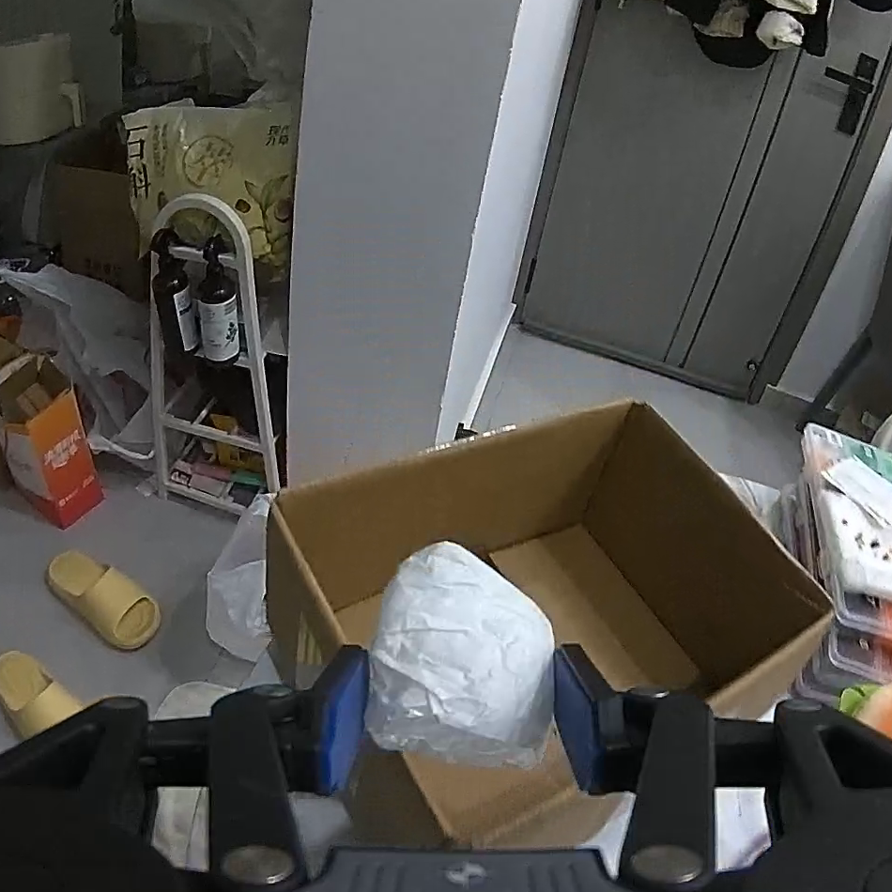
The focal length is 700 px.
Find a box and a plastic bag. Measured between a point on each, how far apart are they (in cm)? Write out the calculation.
Box: at (29, 399), depth ≈ 104.6 cm
Plastic bag: at (462, 649), depth ≈ 14.2 cm
Difference across the image ≈ 78.4 cm
Depth difference = 104.6 − 14.2 = 90.4 cm
Distance = √(difference across the image² + depth difference²) = √(78.4² + 90.4²) = 119.7 cm
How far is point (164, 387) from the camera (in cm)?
109.5
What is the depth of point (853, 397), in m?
1.682
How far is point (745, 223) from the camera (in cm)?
157.9
